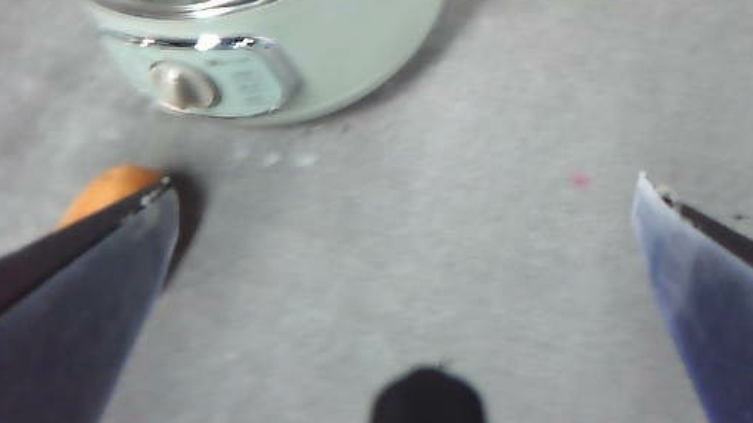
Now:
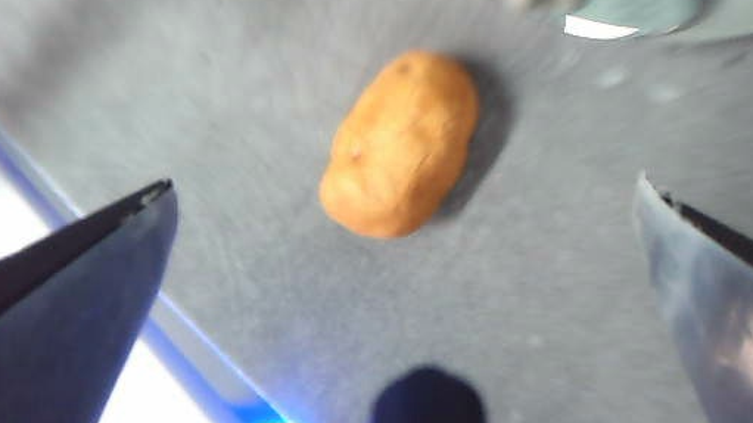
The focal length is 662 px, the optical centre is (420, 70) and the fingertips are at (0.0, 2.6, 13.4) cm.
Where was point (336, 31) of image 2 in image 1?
[55, 177]
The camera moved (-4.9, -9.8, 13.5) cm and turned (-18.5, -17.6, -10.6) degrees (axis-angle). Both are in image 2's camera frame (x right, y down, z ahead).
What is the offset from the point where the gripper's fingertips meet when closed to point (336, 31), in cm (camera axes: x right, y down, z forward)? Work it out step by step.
In image 1: (55, 177)
Lens distortion: small
Without the rotation = (55, 177) rotated by (18.5, 17.6, 10.6) degrees = (292, -84)
Shift in y = -84 − 31 = -115 px
Pixels from centre = -84 − 70 = -154 px
Depth = (focal length × move down − pixels from centre × move ahead) / shift = (662 × (-9.8) − (-154) × 13.5) / (-115) = (-6487.6 − (-2079)) / (-115) = -4408.6 / (-115) = 38.3 cm
Right of the camera = (x − centre x) × depth / focal length = (336 − 420) × 38.3 / 662 = -4.9 cm
Down from the camera = (y − centre y) × depth / focal length = (31 − 70) × 38.3 / 662 = -2.3 cm
Offset = (right, down, depth) − fingertips = (-4.9, -2.3, 38.3) − (0.0, 2.6, 13.4) = (-4.9, -4.9, 24.9) cm
Would the fingertips close on that exact spot? no
